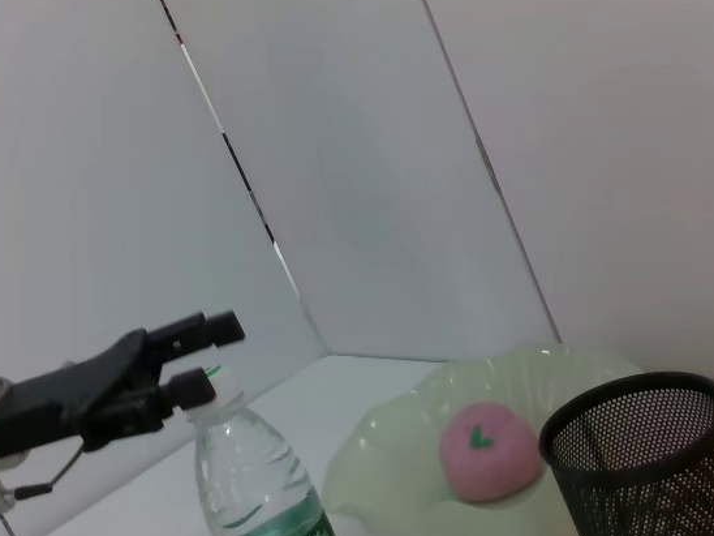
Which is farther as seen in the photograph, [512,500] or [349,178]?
[349,178]

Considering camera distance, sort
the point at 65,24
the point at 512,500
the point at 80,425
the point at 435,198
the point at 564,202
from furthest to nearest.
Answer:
the point at 65,24
the point at 435,198
the point at 564,202
the point at 512,500
the point at 80,425

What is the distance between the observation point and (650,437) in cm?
38.4

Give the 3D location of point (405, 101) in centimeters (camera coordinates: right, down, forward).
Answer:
(4.2, -14.3, 67.4)

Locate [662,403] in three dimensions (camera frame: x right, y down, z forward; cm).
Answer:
(14.4, 6.4, 37.9)

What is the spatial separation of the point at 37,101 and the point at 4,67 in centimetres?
4.5

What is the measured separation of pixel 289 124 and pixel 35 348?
1.170ft

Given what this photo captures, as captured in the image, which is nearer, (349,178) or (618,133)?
(618,133)

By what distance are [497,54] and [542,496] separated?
0.309 m

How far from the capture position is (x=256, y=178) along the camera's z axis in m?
0.932

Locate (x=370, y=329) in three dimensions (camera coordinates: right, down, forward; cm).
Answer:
(1.5, 6.9, 89.4)

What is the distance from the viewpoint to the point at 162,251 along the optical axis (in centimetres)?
90.3

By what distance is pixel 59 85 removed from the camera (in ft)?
2.780

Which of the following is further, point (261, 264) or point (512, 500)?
point (261, 264)

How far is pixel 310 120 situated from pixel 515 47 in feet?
0.918

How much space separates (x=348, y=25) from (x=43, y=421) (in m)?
0.426

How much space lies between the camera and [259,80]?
82.8 centimetres

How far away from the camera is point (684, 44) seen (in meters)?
0.470

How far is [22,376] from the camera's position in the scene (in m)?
0.827

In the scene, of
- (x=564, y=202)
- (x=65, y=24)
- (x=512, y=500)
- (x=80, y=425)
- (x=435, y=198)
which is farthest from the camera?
(x=65, y=24)

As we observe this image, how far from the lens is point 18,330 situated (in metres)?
0.825

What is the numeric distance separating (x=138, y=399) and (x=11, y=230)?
0.495m

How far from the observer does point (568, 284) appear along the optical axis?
631 mm
